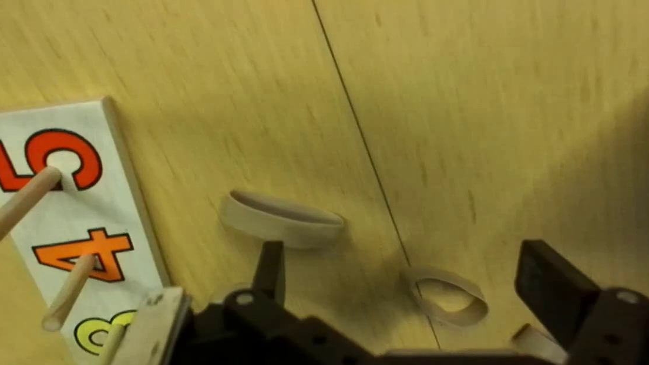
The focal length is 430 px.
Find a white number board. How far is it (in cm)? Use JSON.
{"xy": [118, 202], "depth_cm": 18.1}
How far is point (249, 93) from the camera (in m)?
0.176
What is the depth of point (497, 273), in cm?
23.6
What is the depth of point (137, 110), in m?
0.174
